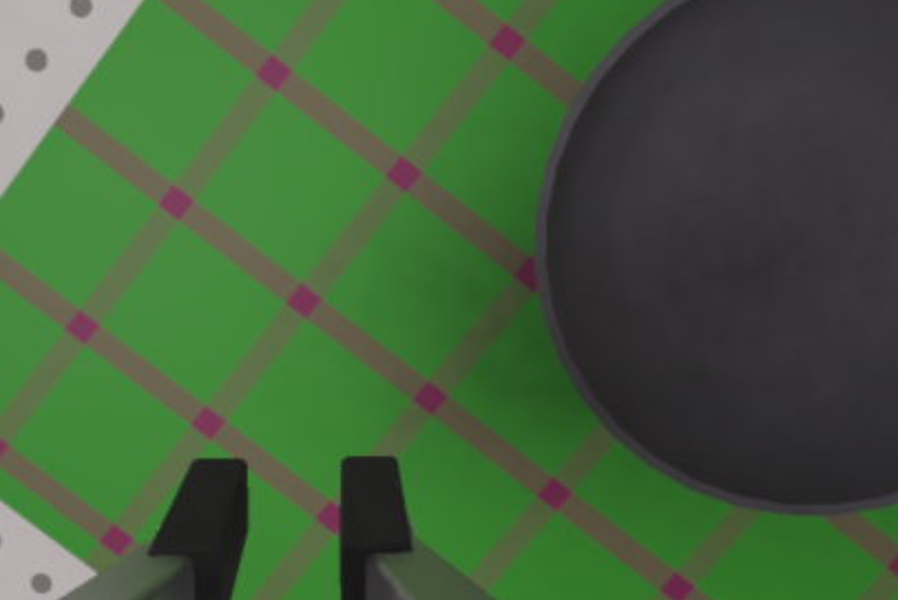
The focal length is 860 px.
Fingers up or down in cam image for the bowl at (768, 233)	up
forward gap from the gripper tips along the approach axis to the bowl	10.7 cm
left or right from the jaws to the bowl	right
the spot at (759, 375) lateral position vs fingertips	13.4 cm right
